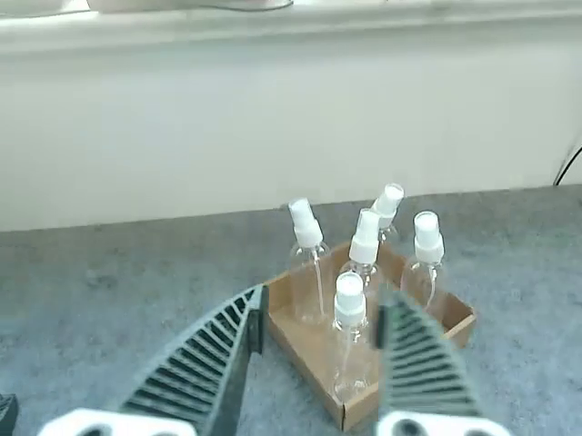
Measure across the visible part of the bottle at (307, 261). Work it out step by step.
Actual size ≈ 3.9 cm
Edges: (289, 263), (330, 259)
Apparent size = √((330 - 289)² + (263 - 259)²) = 41 px
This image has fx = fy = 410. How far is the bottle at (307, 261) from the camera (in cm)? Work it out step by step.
Depth = focal length · actual size / apparent size = 410 · 3.9 / 41 = 39.0 cm
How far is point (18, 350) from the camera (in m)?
0.417
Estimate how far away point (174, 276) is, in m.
0.488
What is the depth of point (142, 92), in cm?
47.7
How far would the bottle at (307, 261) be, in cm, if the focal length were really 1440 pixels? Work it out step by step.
Depth = focal length · actual size / apparent size = 1440 · 3.9 / 41 = 137.0 cm
